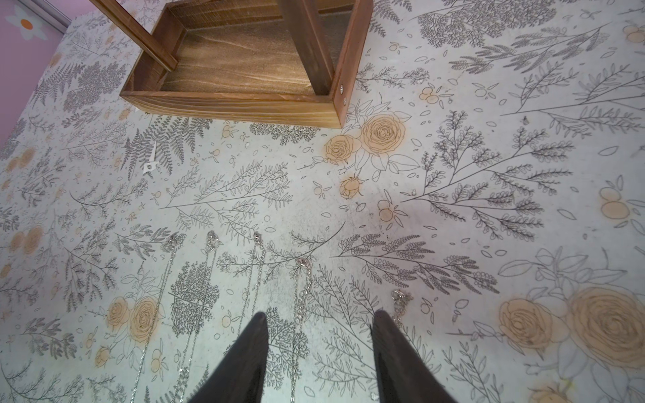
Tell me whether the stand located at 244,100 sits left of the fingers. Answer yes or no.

Yes.

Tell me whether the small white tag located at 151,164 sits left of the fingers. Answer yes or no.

Yes.

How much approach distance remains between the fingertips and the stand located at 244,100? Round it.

Approx. 7 in.

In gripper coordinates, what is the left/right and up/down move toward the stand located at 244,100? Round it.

3 in left and 3 in up.

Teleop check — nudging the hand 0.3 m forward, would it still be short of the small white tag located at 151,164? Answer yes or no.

No.

